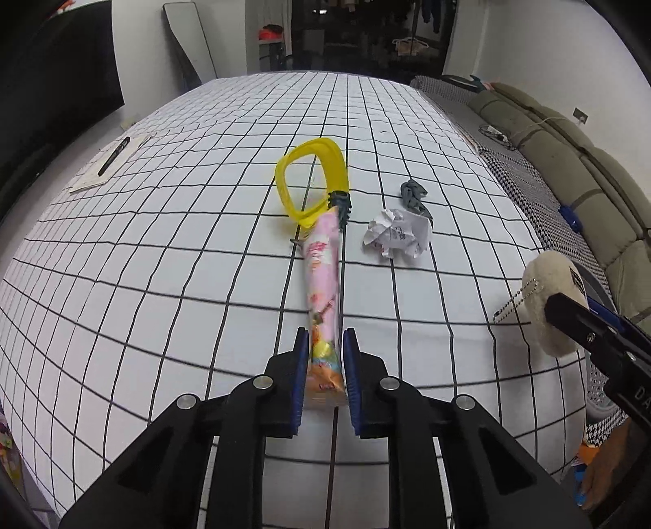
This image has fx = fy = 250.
(1) Does the spot at pixel <363, 104> appear closer to the camera than the spot at pixel <353, 62> in this picture? Reply YES or NO.
Solution: YES
(2) What depth would a depth sensor at the camera report for the spot at pixel <219, 110> in centimetres?
Solution: 42.2 centimeters
(3) Is the spot at pixel <147, 342> more in the foreground than the spot at pixel <496, 243>? Reply YES or NO.
Solution: YES
(4) Please report the distance between the lens and the spot at pixel <250, 389>. I need it in centimetres.
Solution: 7.2 centimeters
(5) Depth estimate for the spot at pixel <229, 377>, please. I need it in centimetres.
Solution: 13.5 centimeters
(6) Distance between the spot at pixel <496, 243> and the spot at pixel <219, 110> please
I need it in centimetres.
Solution: 56.0 centimeters
